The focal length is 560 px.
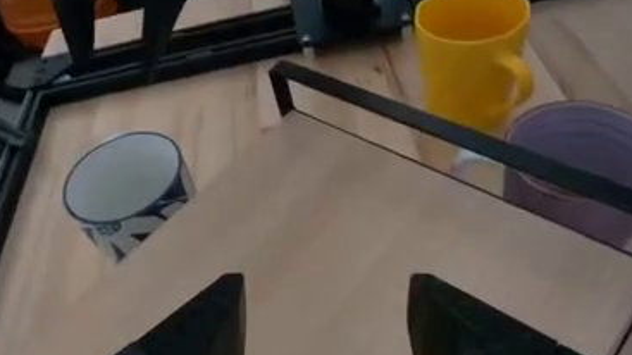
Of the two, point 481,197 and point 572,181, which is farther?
point 481,197

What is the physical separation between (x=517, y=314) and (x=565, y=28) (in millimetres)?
455

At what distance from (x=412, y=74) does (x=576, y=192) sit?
36.8 cm

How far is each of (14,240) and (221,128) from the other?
0.723 ft

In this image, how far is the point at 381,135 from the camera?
51.4cm

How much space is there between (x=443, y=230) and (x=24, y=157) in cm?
47.8

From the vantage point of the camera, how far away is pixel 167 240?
27.2cm

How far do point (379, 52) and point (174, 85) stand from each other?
0.750ft

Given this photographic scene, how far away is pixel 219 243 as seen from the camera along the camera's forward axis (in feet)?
0.874

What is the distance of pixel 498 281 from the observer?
0.753ft

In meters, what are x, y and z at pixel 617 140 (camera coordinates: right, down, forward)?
(0.187, -0.023, 0.357)

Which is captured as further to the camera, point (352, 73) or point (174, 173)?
point (352, 73)

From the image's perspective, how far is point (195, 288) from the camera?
0.251m

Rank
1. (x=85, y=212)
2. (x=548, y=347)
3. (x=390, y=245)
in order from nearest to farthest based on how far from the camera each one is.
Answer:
(x=548, y=347) < (x=390, y=245) < (x=85, y=212)

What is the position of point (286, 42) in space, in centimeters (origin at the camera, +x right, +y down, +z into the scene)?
(-3.3, -14.9, 62.6)

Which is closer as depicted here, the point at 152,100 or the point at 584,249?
the point at 584,249

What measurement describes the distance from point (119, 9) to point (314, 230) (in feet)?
7.894

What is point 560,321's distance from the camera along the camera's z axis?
21.4 cm

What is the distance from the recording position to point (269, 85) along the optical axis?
59.7 cm

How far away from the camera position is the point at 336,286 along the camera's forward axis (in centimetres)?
24.0

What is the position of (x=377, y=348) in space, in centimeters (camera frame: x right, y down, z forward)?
(2.4, 6.7, 21.8)

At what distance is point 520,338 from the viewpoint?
78 millimetres

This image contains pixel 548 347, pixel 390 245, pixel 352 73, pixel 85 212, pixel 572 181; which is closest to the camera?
pixel 548 347
